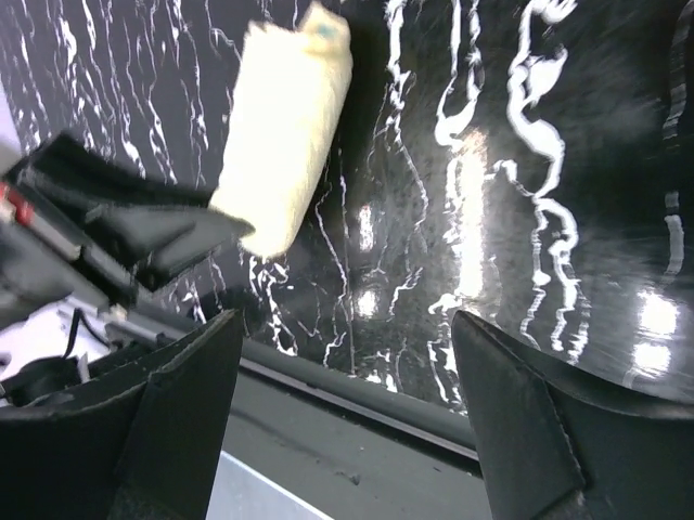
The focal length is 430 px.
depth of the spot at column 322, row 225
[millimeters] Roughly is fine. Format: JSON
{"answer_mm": 301}
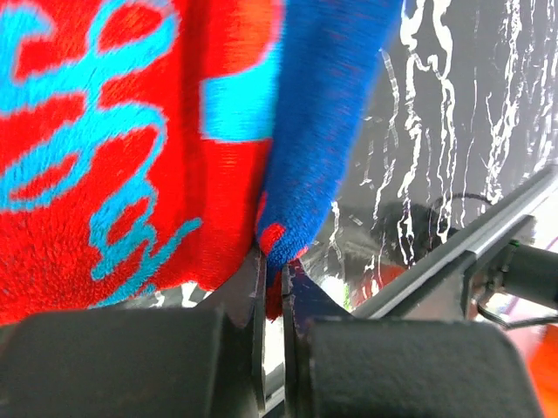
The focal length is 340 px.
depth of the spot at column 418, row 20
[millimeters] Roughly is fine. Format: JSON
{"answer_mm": 221}
